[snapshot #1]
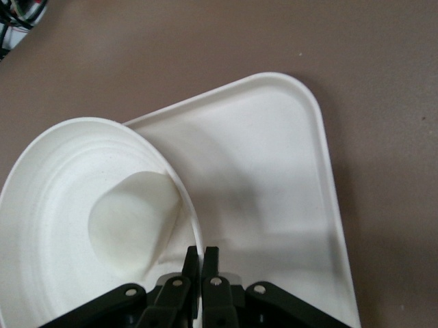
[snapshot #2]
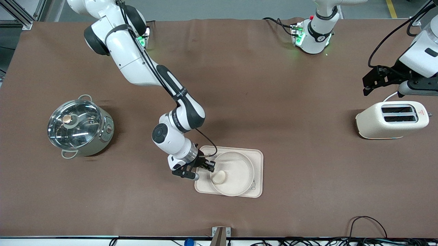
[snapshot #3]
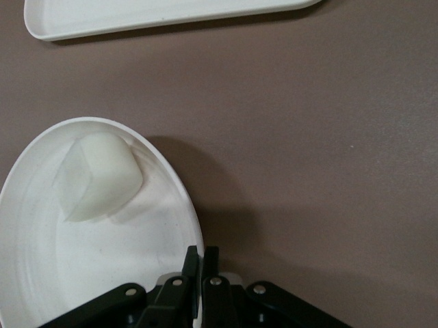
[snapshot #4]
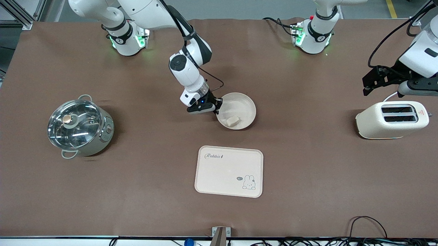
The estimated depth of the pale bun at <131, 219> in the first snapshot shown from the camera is 0.166 metres.
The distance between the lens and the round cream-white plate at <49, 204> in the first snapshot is 0.227 metres.
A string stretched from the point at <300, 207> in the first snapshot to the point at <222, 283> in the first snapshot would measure 0.068 metres.
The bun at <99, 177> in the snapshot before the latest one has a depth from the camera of 0.184 metres.
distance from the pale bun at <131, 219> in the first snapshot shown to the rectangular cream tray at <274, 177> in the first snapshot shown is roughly 0.093 metres
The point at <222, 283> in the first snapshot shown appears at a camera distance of 0.116 metres.
